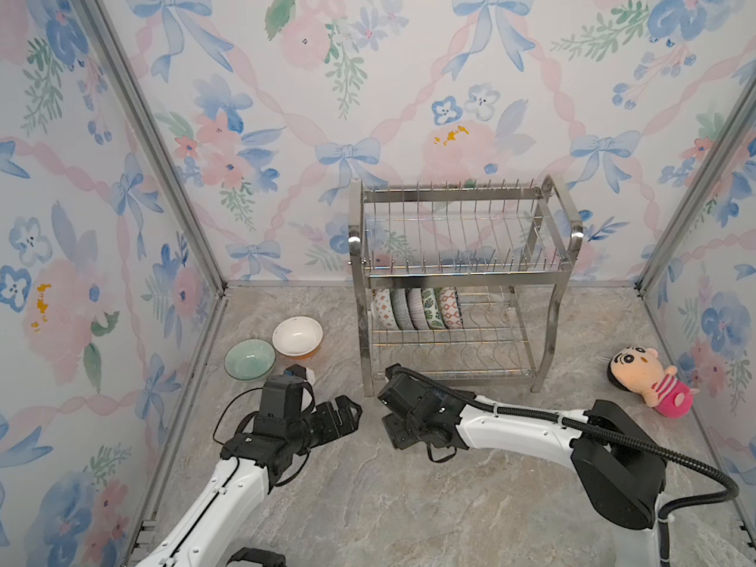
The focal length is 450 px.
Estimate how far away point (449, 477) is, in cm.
89.6
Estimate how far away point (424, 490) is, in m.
0.876
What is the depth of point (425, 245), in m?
1.123
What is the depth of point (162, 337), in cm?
100.5
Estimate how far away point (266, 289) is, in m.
1.221
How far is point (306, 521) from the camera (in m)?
0.837
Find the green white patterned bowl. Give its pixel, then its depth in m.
(383, 300), 1.022 m
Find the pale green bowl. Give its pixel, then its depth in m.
(247, 359), 1.040 m
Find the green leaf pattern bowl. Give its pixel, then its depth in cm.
(431, 310), 102.0 cm
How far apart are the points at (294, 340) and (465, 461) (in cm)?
48.6
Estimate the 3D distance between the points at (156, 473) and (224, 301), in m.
0.473
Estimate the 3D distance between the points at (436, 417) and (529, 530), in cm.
35.2
